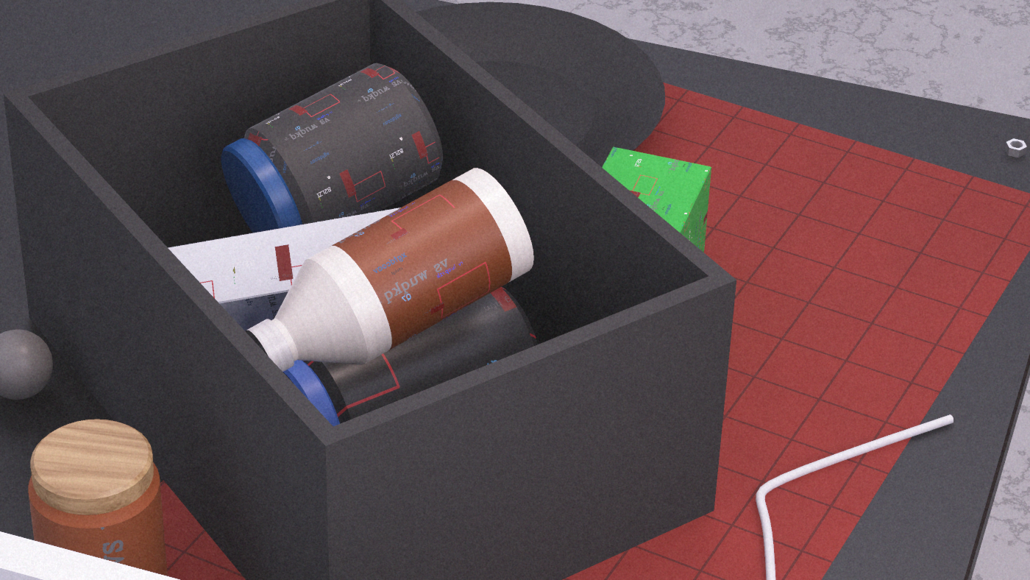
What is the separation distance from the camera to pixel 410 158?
152.3 centimetres

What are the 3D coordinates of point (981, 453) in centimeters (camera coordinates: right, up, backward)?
(28.3, -9.9, -152.8)

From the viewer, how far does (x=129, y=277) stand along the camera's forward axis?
4.676 ft

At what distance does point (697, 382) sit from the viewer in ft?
4.615

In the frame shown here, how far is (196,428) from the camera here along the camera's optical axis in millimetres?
1413

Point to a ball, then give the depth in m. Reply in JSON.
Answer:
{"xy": [23, 364], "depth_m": 1.519}

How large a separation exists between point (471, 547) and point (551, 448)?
6.9 cm

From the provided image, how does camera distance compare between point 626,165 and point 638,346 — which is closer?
point 638,346

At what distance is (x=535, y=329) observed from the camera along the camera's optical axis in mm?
1573

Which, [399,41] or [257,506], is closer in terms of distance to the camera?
[257,506]

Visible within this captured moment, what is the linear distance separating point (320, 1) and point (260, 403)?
14.70 inches

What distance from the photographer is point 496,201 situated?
4.637 ft

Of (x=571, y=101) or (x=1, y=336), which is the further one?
(x=571, y=101)

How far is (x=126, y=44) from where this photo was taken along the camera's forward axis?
1874 millimetres

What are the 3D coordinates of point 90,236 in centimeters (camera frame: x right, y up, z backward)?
(-24.6, 3.1, -145.9)

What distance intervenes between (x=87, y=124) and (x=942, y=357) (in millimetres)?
556

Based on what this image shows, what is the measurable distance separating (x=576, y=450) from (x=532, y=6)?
591 millimetres

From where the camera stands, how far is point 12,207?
1706 mm

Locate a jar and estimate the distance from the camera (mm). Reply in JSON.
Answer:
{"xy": [335, 153], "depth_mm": 1502}
